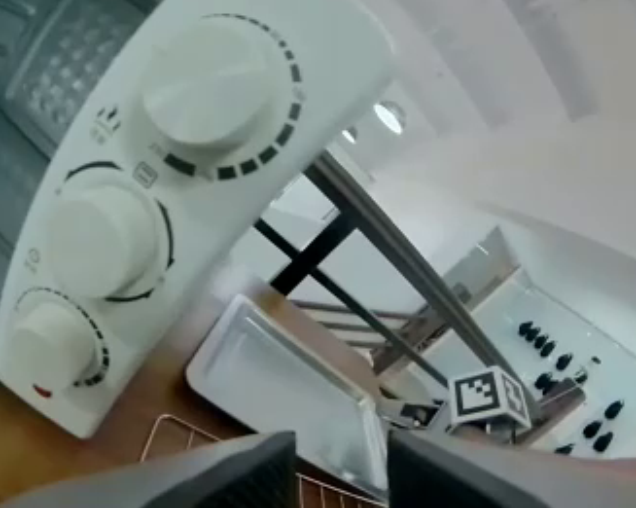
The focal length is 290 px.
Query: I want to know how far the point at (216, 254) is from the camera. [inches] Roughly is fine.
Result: 4 inches.
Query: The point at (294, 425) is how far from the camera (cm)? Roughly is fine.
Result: 32 centimeters.
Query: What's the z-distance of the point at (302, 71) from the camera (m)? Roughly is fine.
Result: 0.09 meters.
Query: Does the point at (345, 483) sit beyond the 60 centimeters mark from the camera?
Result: No.
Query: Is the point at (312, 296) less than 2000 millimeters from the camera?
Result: No.
